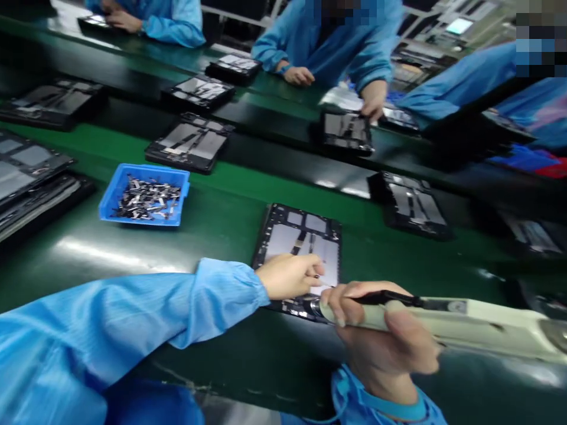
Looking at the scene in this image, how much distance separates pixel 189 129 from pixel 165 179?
0.24 m

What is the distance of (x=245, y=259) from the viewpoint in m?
0.33

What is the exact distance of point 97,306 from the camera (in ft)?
0.42

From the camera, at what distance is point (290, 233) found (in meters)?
0.38

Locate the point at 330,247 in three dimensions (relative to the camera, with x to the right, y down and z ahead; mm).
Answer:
(79, 86, 406)

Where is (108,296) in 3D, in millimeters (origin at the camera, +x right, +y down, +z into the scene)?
(-170, 116, 140)

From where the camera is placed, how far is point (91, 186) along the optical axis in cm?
23.1

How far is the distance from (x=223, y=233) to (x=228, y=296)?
0.16m

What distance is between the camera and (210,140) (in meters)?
0.44

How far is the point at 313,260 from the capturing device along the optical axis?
300mm

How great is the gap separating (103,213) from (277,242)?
0.29 m

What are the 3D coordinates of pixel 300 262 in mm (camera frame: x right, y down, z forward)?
(20, 91, 280)

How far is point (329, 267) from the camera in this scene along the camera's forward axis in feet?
1.24

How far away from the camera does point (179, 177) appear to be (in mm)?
305

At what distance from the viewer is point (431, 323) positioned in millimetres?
176

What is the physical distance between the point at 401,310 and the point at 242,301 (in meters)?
0.14

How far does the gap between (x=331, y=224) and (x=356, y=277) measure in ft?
0.46

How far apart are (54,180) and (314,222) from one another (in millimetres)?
467
